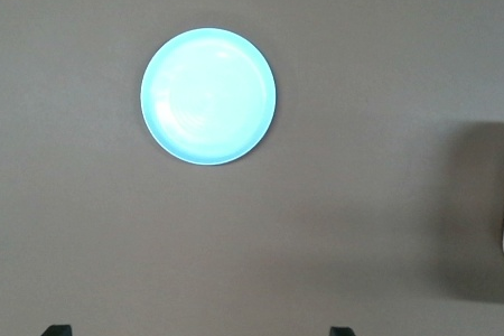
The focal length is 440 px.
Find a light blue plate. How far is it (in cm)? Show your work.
Pixel: (207, 82)
Edge pixels: (208, 28), (208, 164)
Size in pixels = 164 - 28 = 136 px
True size ≈ 18.4 cm
Distance = focal length * true size / size in pixels = 440 * 18.4 / 136 = 59.5 cm
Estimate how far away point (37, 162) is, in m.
0.62
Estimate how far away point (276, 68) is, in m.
0.60
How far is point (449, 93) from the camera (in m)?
0.60
